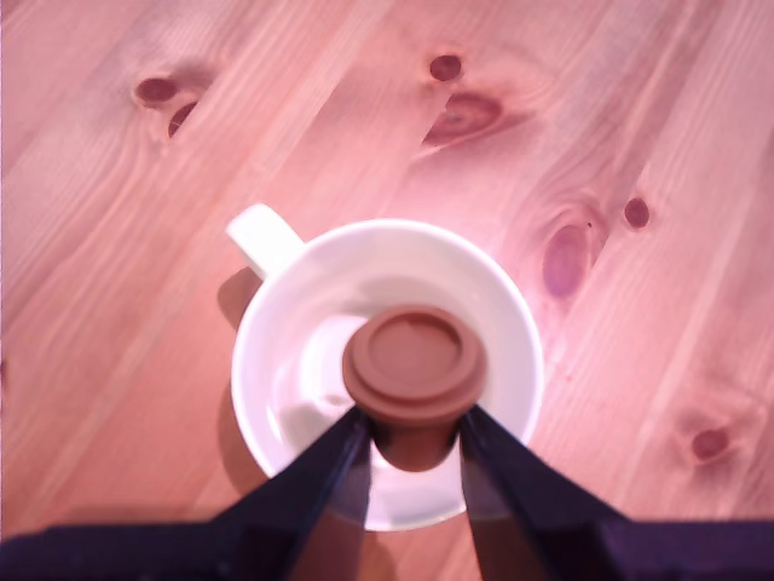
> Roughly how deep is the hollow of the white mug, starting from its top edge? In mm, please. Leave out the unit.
73
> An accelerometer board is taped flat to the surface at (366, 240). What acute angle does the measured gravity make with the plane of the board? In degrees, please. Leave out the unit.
20
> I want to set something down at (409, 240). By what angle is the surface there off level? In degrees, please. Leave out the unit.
64
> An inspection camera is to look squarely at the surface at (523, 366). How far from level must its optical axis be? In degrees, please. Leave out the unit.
38
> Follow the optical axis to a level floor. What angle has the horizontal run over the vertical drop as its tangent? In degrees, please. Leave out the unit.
13
